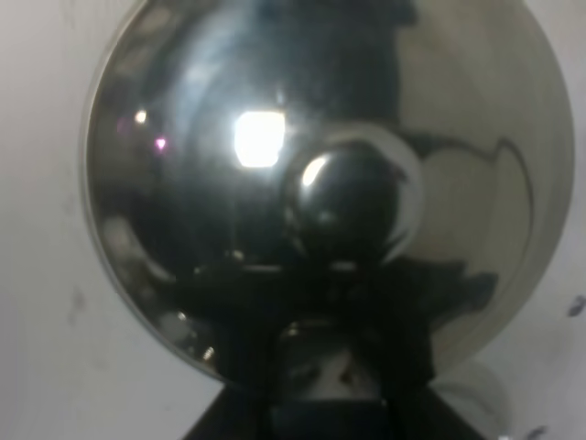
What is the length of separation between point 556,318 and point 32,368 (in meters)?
0.256

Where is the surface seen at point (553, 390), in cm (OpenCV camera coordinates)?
(14.1, 9.2, 30.7)

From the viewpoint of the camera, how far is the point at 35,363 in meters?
0.243

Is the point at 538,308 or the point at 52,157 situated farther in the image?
the point at 538,308

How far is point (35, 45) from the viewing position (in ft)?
0.698

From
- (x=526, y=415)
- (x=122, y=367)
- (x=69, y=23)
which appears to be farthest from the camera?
(x=526, y=415)

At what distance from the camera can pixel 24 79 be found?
215 millimetres

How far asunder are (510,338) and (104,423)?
0.669ft

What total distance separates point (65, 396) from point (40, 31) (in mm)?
154

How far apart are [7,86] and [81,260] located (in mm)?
74

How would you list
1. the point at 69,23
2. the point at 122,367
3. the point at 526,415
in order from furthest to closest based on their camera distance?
the point at 526,415, the point at 122,367, the point at 69,23

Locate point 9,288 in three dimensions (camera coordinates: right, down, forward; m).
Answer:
(-0.118, 0.028, 0.233)

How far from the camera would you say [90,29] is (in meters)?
0.216

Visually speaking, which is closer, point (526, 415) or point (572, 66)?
point (572, 66)

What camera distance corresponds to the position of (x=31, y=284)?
23.4 centimetres

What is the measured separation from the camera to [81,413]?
0.833 feet

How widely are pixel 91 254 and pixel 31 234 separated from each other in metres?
0.024

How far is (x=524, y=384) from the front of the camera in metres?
0.302

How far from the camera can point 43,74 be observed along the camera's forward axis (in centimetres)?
21.6

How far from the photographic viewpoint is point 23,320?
23.7 centimetres

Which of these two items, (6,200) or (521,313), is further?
(521,313)

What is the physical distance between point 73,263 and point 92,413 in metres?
0.072

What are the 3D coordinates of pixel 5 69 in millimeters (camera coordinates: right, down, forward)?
(-110, -57, 213)
